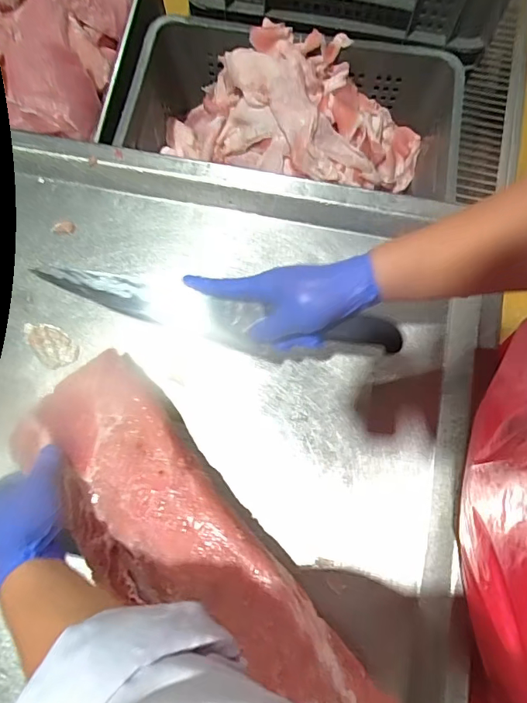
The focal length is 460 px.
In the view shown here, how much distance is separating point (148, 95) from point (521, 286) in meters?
0.678

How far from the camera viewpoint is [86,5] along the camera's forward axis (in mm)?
855

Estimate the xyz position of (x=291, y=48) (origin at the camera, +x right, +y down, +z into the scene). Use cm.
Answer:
(4.4, -48.6, 74.1)

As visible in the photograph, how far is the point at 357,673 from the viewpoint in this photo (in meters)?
0.415

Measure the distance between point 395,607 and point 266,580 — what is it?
0.153 m

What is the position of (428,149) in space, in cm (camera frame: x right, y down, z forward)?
(29.1, -35.5, 81.1)

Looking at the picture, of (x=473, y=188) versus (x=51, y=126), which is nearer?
(x=51, y=126)

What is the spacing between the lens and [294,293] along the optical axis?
413 millimetres

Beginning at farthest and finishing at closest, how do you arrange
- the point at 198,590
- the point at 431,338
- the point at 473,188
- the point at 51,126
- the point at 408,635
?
the point at 473,188 > the point at 51,126 > the point at 431,338 > the point at 408,635 > the point at 198,590

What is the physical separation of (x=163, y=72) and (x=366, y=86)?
36.3cm

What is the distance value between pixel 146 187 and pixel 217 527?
40.2 cm

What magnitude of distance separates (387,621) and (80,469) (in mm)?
340

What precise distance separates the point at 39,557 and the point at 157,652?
137 mm

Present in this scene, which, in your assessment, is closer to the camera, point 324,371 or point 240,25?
point 324,371

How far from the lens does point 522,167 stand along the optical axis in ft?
5.177

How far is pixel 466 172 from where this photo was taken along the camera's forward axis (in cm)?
159.1

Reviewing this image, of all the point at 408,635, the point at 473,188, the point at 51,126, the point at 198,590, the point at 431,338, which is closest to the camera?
the point at 198,590

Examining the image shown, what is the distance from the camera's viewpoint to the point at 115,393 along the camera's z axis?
47.7 centimetres

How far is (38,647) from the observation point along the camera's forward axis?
283 mm

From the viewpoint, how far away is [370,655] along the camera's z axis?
456 millimetres

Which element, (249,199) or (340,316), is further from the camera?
(249,199)

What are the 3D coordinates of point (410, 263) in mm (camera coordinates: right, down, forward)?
(124, -74, 390)

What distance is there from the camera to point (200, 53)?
79.5 centimetres
